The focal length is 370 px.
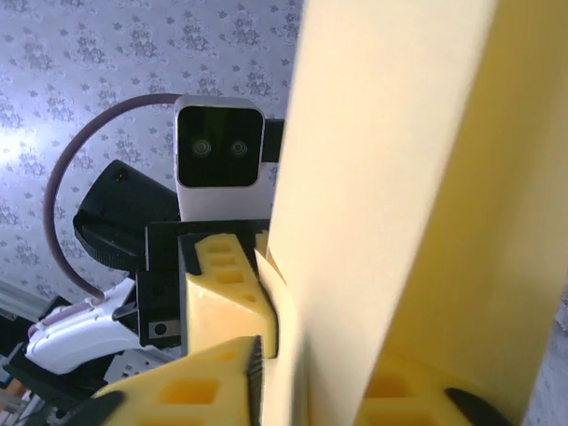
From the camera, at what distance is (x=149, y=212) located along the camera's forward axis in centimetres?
25.2

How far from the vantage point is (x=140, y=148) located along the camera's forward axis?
591mm

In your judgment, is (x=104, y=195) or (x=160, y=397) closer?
(x=160, y=397)

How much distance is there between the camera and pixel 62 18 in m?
0.588

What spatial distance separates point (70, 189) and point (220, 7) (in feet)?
1.284

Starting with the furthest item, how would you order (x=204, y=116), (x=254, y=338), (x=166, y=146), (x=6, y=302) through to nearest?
(x=6, y=302) → (x=166, y=146) → (x=204, y=116) → (x=254, y=338)

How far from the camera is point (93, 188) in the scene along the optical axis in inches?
9.44

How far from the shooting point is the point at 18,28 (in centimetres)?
59.4

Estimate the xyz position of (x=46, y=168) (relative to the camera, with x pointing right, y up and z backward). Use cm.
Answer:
(-42.9, 8.0, -64.8)

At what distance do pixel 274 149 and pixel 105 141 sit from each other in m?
0.488

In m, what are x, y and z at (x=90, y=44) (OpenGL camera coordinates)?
(-0.323, 0.281, -0.598)

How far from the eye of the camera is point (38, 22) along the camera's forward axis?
1.937 ft

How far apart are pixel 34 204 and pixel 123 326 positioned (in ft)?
1.574

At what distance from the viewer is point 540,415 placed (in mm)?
336

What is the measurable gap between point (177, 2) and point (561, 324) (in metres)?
0.679

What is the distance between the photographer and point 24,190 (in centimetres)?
65.9

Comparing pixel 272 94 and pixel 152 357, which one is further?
pixel 272 94

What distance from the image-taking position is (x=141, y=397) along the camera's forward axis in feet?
0.201

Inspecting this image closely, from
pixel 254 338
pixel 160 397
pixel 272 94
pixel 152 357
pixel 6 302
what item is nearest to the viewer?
pixel 160 397

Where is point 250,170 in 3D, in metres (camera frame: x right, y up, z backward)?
(-0.018, 0.022, -0.191)

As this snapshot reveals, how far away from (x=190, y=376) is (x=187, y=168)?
12.7cm

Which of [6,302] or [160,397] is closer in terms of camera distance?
[160,397]

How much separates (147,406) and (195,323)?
0.243 feet
